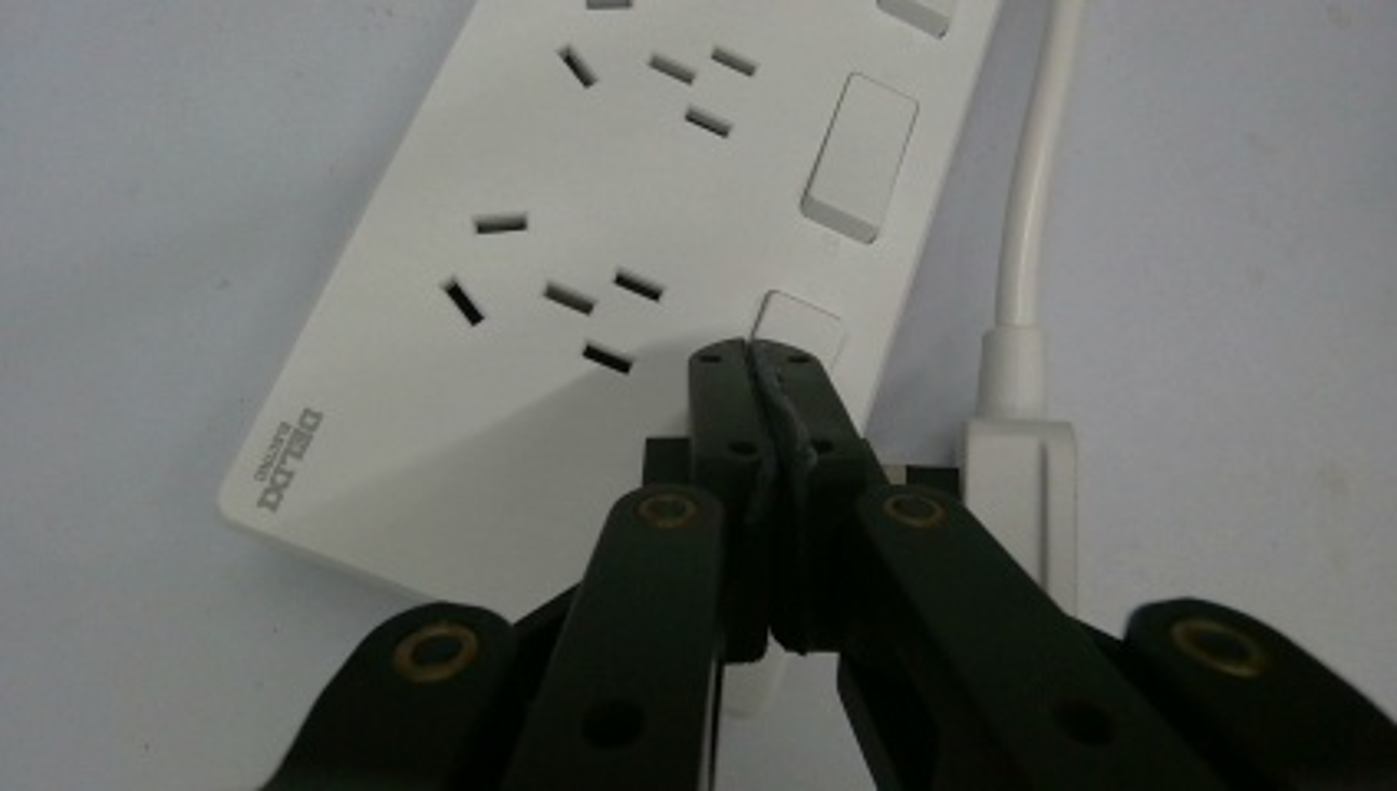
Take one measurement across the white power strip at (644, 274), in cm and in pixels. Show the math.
True span ≈ 8.3 cm
Edges: (384, 184), (885, 358)
Span in the image = √((885 - 384)² + (358 - 184)²) = 530 px
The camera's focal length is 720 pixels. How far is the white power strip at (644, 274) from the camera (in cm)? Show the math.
Distance = focal length · true span / span in the image = 720 · 8.3 / 530 = 11.3 cm
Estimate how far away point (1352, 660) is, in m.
0.151
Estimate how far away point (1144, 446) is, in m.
0.150
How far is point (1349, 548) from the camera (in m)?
0.155
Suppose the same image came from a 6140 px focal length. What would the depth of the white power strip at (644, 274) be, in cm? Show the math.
Distance = focal length · true span / span in the image = 6140 · 8.3 / 530 = 96.2 cm
